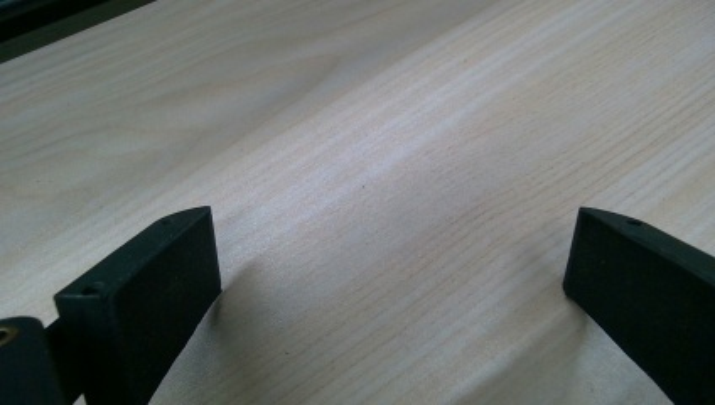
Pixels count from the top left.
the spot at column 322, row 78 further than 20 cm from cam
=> nope
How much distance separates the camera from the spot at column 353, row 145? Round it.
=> about 12 cm
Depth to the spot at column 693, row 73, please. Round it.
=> about 13 cm
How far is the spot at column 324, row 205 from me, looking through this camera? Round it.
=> about 11 cm
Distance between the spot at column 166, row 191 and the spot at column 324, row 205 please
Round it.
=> about 5 cm
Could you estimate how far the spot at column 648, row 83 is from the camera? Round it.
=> about 13 cm
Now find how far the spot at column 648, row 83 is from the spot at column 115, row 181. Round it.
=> about 19 cm
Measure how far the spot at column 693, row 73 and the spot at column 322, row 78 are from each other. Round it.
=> about 13 cm
